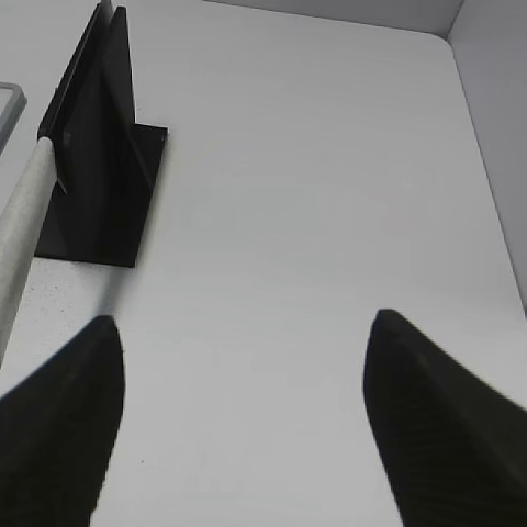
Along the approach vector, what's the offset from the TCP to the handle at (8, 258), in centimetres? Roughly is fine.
Approx. 14cm.

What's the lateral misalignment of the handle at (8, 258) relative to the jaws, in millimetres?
About 115mm left.

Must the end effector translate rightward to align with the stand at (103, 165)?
no

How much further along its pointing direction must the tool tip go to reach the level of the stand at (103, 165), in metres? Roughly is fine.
I'd say 0.29m.

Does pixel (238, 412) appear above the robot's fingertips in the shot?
No.

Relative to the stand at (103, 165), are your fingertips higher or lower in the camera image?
In the camera image, the fingertips appear lower than the stand at (103, 165).

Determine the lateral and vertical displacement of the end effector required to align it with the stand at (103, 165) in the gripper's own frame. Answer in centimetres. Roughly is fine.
Move the gripper 10cm left and 4cm down.

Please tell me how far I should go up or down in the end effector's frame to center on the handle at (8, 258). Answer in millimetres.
Go 43mm down.

